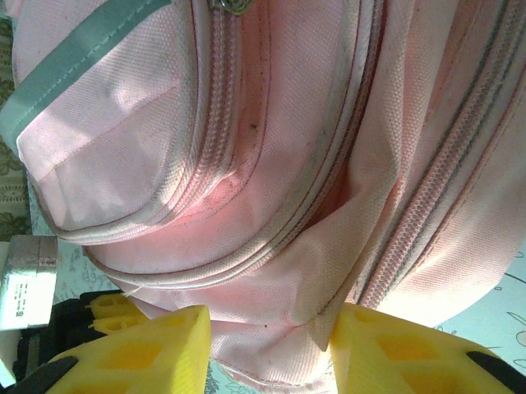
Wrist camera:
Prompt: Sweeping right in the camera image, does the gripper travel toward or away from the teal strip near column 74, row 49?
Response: away from

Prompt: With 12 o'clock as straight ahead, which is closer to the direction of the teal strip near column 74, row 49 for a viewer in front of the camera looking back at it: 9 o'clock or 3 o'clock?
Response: 3 o'clock

